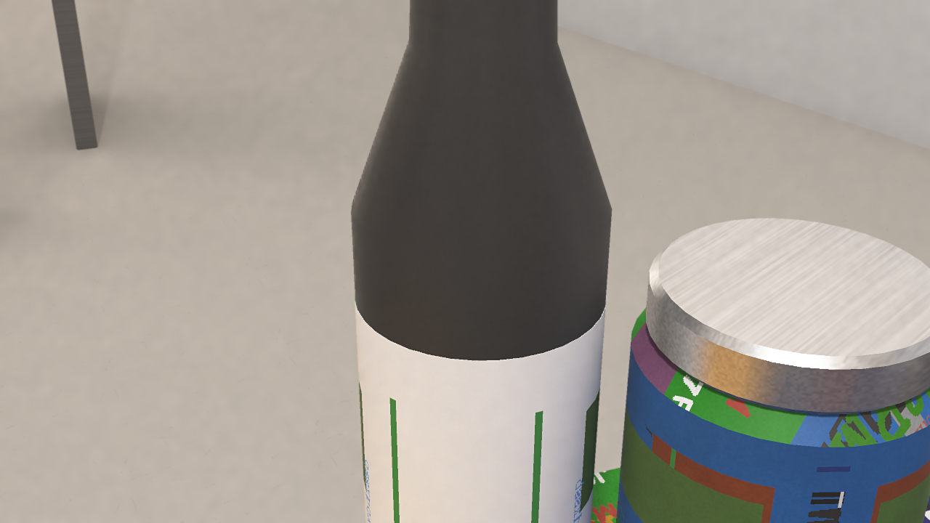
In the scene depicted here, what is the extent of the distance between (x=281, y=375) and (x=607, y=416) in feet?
1.83

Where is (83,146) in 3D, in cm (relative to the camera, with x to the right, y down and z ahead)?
(-94.4, -28.5, 285.9)

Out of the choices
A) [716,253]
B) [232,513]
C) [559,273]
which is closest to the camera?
[559,273]

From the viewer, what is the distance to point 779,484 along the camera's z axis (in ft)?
0.84

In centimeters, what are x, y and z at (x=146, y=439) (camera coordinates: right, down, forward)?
(-50.3, 28.0, 182.4)

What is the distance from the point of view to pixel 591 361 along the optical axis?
0.27 metres

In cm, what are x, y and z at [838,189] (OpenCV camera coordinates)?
(86.1, -16.7, 266.8)

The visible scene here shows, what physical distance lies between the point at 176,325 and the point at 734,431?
1968 mm

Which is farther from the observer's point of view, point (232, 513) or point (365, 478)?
point (232, 513)

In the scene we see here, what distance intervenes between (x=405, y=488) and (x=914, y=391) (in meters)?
0.12

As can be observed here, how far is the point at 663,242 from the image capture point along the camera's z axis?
242.9cm

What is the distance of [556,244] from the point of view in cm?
24.4

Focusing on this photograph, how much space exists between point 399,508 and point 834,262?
0.398 feet

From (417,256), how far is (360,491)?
59.66 inches

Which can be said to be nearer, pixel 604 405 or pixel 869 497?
pixel 869 497

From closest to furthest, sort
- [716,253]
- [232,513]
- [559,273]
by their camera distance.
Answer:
[559,273] < [716,253] < [232,513]

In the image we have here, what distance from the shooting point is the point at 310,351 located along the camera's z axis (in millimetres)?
2052

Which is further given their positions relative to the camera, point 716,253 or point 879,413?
point 716,253

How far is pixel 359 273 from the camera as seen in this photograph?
10.34 inches

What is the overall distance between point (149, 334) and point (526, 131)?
195.8cm

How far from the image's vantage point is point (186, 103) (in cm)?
315.4

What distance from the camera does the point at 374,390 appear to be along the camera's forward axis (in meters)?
0.27

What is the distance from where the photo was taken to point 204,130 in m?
2.98
